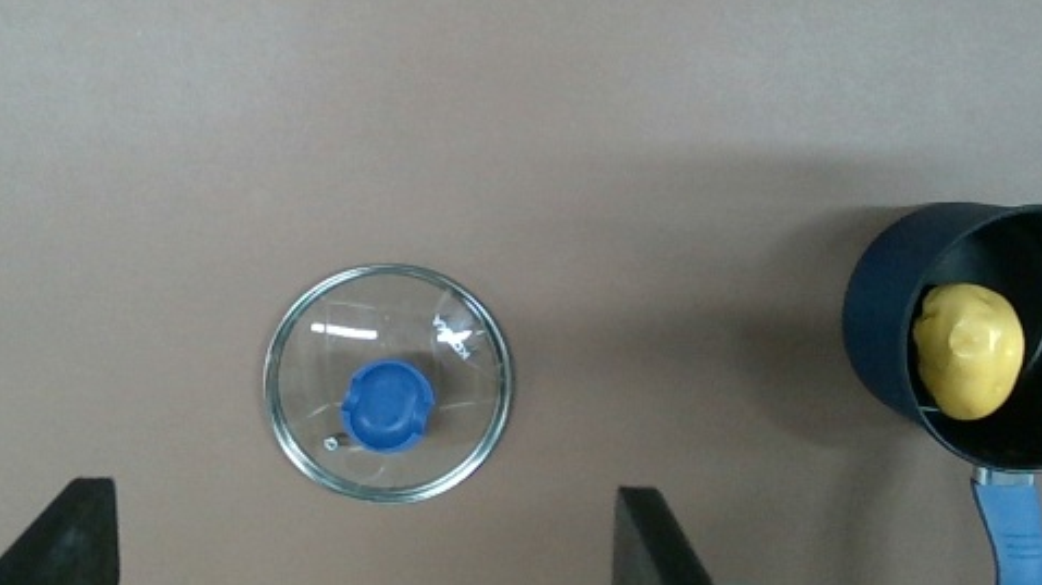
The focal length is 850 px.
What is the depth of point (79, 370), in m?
0.585
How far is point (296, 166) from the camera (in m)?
0.576
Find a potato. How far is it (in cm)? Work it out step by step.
Position in the image: (969, 349)
Edge pixels: (968, 283), (968, 420)
Span in the image = 420 - 283 = 137 px
True span: about 8.8 cm
Depth = focal length * true span / span in the image = 850 * 8.8 / 137 = 54.6 cm
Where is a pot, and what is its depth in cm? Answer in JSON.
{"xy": [882, 316], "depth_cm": 53.9}
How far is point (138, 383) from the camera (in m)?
0.587
